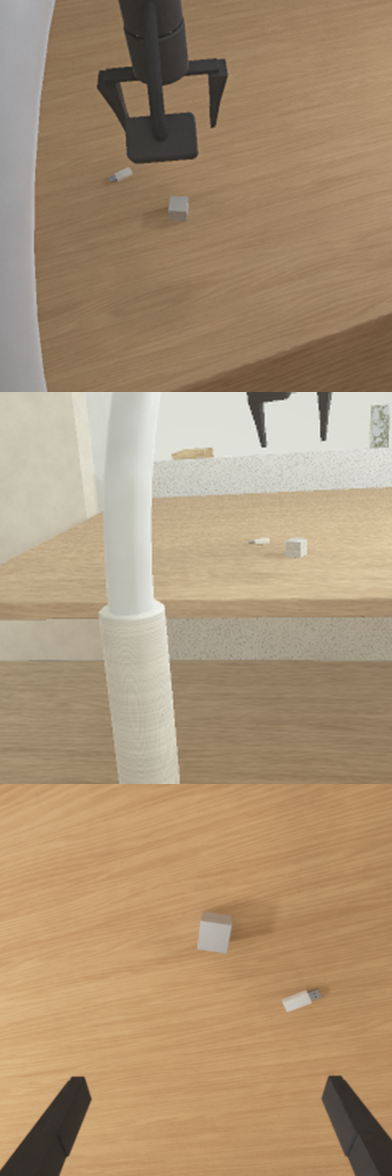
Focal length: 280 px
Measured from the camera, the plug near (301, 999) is 0.32 metres away.
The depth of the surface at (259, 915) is 0.29 metres.
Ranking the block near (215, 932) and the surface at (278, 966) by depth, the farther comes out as the surface at (278, 966).
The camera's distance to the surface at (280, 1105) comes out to 0.44 metres.
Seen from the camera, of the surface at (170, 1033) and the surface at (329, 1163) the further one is the surface at (329, 1163).
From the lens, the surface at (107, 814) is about 0.25 metres away.
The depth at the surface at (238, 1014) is 0.35 metres.
